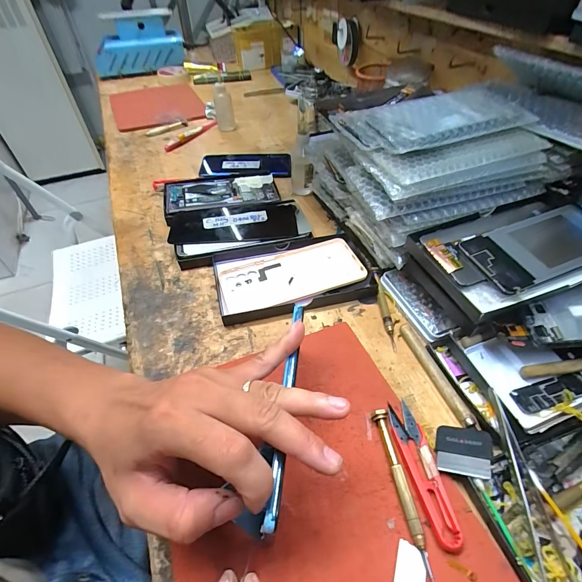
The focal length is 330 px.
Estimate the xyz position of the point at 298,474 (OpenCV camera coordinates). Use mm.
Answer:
(6, 139, 253)

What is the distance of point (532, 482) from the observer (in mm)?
235

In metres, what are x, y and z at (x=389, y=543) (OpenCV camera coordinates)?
(0.066, 0.170, 0.225)

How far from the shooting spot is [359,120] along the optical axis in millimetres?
333

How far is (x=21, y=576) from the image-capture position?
0.879 ft

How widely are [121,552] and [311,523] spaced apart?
231 mm

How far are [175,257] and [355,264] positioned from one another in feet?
0.734

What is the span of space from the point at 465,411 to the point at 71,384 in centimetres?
30.8

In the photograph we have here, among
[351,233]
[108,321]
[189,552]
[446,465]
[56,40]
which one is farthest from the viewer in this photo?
[56,40]

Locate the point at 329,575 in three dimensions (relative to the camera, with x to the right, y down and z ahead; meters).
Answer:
(0.024, 0.182, 0.214)

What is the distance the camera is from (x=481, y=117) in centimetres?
32.1

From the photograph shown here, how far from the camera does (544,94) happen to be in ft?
1.236

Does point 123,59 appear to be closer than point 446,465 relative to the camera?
No

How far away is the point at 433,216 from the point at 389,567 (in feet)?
0.957

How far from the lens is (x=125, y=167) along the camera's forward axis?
1.889ft

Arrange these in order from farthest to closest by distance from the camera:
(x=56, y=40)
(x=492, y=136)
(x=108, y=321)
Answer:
(x=56, y=40) → (x=108, y=321) → (x=492, y=136)

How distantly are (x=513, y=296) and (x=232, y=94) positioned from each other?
2.313ft

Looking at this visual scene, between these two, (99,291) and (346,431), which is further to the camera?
(99,291)

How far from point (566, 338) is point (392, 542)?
0.687 ft

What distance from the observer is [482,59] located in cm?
46.1

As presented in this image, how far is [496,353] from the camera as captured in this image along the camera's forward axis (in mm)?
305

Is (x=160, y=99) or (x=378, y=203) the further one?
(x=160, y=99)

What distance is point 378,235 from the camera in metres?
0.363
